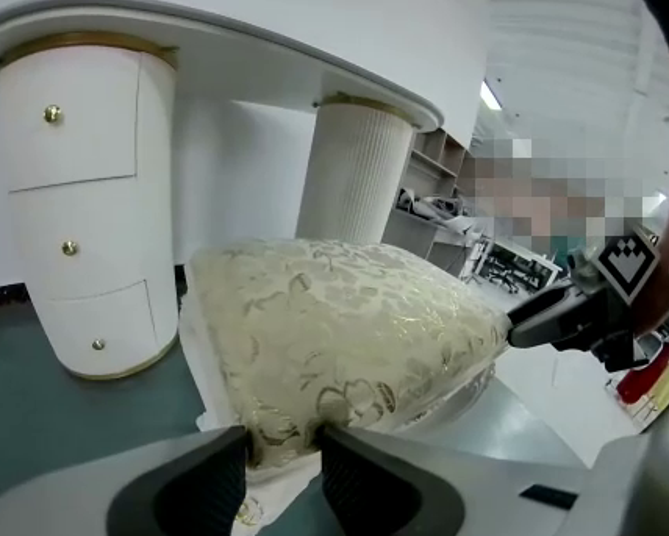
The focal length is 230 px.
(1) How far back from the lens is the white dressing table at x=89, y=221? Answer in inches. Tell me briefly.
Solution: Depth: 10.7 inches.
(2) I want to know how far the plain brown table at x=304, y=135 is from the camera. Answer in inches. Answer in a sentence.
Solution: The camera can't see the plain brown table from here.
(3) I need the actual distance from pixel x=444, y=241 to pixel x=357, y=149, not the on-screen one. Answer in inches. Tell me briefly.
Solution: Around 30.5 inches, point to point.
